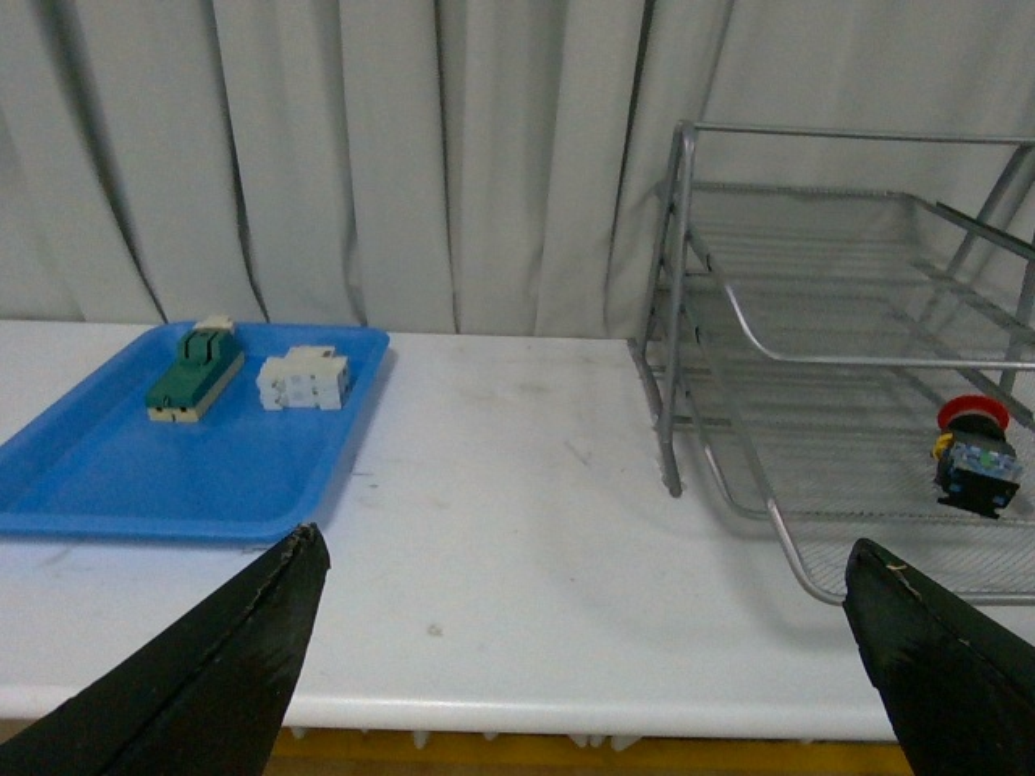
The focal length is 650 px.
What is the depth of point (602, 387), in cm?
67.5
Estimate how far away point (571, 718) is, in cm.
35.6
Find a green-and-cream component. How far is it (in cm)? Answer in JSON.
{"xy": [196, 369], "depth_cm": 63.9}
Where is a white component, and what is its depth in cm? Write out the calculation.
Pixel: (304, 380)
Edge pixels: (257, 378), (350, 378)
Span in the image = 350 - 257 = 93 px
Physical span ≈ 8.6 cm
Distance = focal length × physical span / span in the image = 650 × 8.6 / 93 = 60.1 cm
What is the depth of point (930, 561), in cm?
45.7
